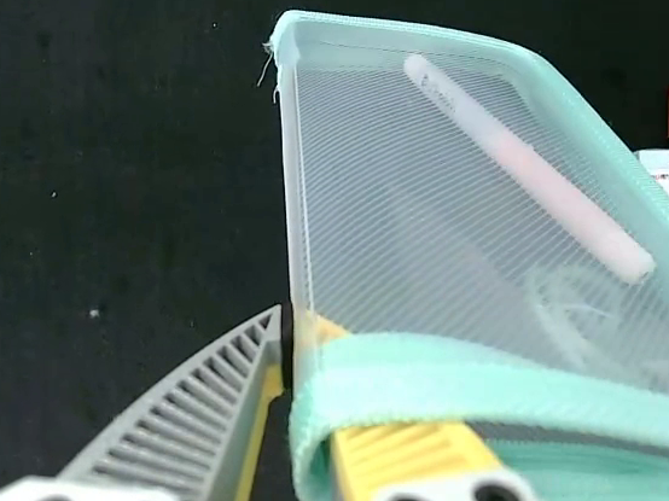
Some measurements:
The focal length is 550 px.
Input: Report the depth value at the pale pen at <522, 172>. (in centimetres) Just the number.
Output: 20.5
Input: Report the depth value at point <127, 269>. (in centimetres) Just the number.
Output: 26.0
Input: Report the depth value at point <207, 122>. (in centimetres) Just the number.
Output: 26.1
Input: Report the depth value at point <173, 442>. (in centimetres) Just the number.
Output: 8.7
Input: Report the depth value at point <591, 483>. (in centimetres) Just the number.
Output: 11.8
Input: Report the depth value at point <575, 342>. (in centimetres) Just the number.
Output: 16.6
